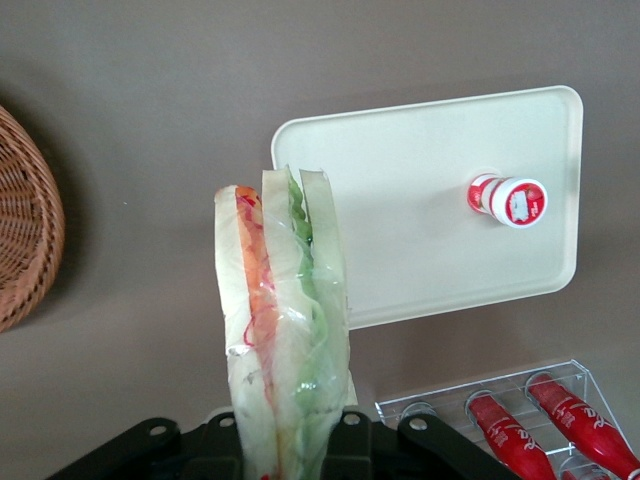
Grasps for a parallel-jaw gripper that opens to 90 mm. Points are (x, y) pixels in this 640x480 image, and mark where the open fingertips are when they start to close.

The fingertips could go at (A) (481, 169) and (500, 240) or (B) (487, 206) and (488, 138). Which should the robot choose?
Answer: A

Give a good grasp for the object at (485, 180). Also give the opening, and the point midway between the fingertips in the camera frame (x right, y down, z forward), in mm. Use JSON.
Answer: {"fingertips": [[497, 231], [519, 167]], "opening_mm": 73, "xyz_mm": [207, -51, 431]}

